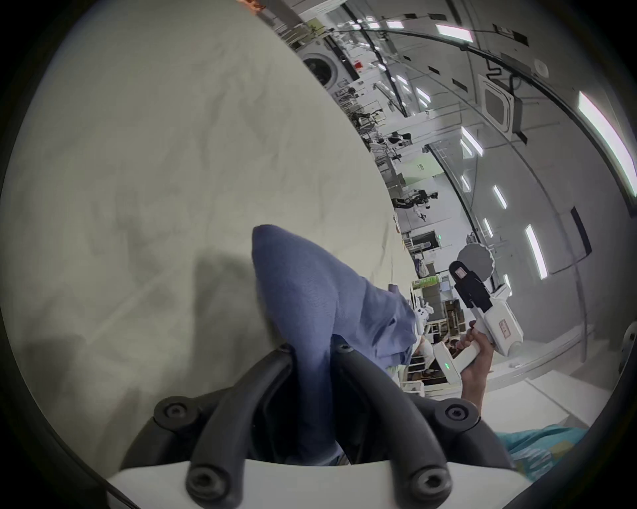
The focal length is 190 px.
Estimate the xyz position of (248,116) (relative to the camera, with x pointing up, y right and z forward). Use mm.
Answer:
(142, -72, 151)

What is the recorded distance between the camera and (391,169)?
471.4 centimetres

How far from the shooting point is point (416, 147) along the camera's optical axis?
238.26 inches

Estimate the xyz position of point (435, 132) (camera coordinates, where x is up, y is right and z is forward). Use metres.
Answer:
(4.736, 4.493, 5.301)

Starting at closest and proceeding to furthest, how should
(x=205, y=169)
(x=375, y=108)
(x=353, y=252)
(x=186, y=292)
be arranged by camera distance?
(x=186, y=292) < (x=205, y=169) < (x=353, y=252) < (x=375, y=108)

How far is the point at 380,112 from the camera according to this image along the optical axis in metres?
6.331

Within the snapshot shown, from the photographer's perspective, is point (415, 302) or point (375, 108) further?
point (375, 108)

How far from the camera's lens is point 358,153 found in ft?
2.170

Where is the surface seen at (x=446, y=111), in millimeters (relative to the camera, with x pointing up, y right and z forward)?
(5357, 4737, 4556)

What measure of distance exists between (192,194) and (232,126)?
0.085 m

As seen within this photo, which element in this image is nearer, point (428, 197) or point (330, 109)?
point (330, 109)

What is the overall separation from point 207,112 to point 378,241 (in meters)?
0.448

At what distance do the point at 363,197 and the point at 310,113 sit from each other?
24.7 cm

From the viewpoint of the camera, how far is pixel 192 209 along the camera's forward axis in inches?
3.73

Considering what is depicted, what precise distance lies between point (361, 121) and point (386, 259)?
873.4cm

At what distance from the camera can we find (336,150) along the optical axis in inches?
15.22

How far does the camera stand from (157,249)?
0.073 metres

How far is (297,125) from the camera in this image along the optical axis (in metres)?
0.245

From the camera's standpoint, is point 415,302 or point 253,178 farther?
point 415,302

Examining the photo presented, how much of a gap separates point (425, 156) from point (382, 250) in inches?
247.83

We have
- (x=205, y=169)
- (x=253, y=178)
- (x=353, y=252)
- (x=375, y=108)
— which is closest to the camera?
(x=205, y=169)

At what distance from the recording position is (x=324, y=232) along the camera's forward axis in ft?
0.768

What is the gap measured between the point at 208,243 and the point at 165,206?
0.035 meters
